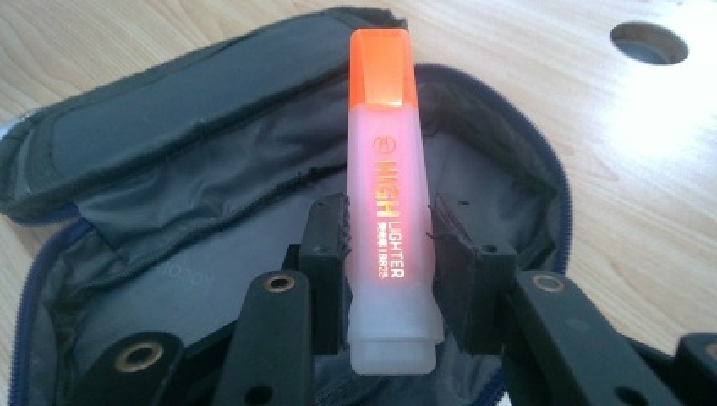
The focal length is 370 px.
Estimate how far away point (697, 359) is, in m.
0.054
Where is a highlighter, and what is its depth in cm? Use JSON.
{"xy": [394, 335], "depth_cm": 7.7}
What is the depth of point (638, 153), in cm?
20.5
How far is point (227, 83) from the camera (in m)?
0.194
